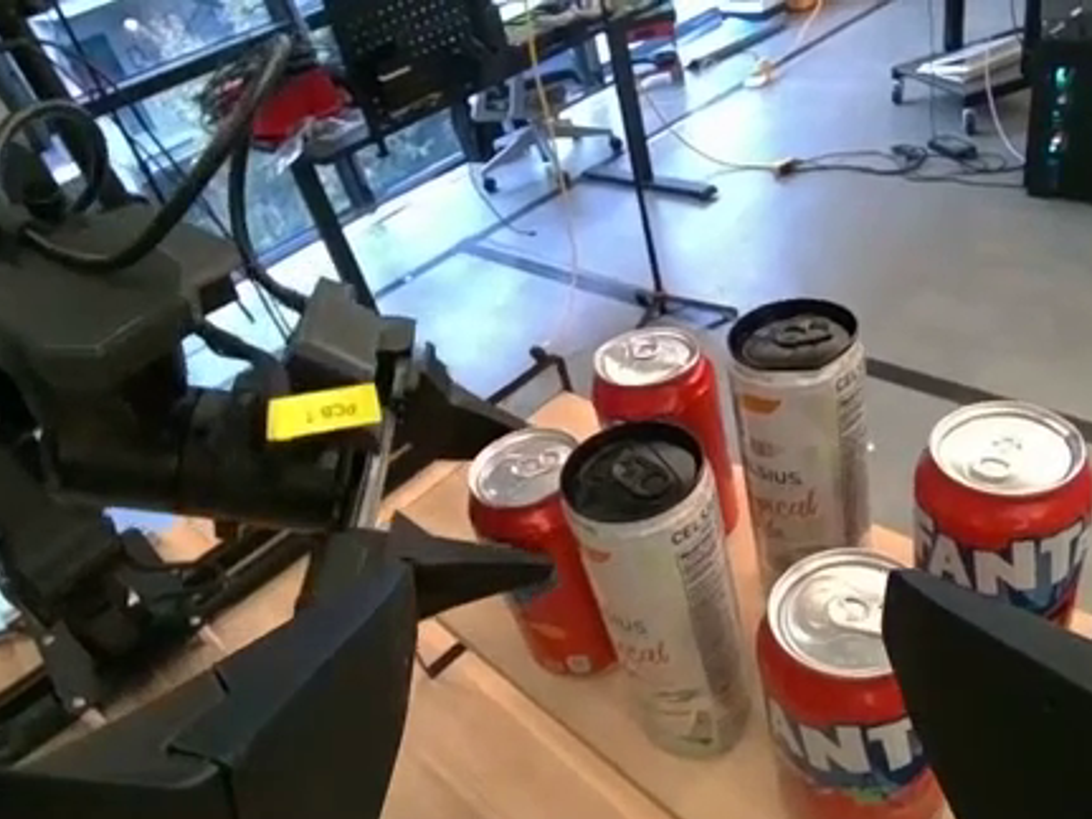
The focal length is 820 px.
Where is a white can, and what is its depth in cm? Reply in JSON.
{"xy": [637, 480], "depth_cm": 29.9}
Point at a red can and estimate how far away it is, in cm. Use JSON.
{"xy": [1002, 470], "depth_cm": 30.4}
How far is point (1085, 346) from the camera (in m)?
2.102
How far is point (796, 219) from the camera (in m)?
3.015
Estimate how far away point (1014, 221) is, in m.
2.660
